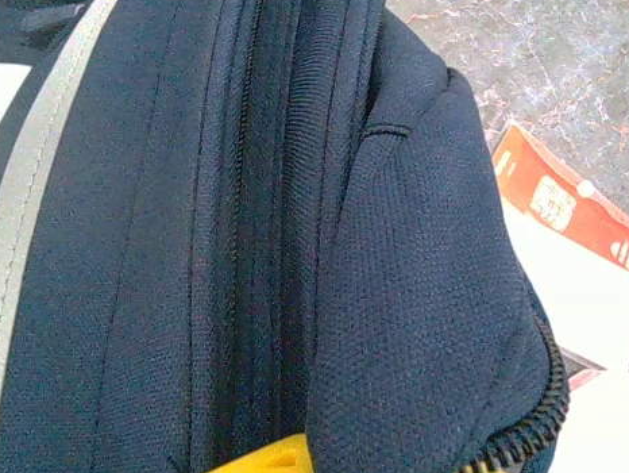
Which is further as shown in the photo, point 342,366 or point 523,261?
point 523,261

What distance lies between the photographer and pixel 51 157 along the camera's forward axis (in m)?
0.118

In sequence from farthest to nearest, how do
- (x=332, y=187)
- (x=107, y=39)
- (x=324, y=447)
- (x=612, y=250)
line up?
(x=612, y=250) → (x=107, y=39) → (x=332, y=187) → (x=324, y=447)

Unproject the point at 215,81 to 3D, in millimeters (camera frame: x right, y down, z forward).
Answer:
(-20, -31, 109)

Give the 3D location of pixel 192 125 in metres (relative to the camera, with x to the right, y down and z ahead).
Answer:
(-0.024, -0.022, 0.107)

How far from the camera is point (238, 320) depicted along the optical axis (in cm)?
10.0

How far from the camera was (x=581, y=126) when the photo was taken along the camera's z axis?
463 mm

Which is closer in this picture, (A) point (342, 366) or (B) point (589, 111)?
(A) point (342, 366)

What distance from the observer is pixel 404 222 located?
7.6 cm

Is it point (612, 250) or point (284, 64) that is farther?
point (612, 250)

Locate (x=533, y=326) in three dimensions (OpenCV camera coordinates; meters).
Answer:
(0.030, 0.012, 0.071)

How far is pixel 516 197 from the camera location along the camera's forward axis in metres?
0.409

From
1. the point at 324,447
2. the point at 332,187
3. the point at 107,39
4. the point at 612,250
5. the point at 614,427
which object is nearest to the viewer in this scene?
the point at 324,447

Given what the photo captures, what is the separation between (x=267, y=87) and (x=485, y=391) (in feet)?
0.247

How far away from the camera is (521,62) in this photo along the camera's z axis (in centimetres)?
46.3

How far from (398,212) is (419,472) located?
0.118 feet

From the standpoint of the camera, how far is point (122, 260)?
0.351 feet

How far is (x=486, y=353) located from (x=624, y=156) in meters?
0.487

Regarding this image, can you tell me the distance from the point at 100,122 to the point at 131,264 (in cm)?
3.5

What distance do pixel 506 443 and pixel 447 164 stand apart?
1.68 inches

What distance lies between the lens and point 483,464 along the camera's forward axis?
0.205 feet

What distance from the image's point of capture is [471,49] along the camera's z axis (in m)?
0.450
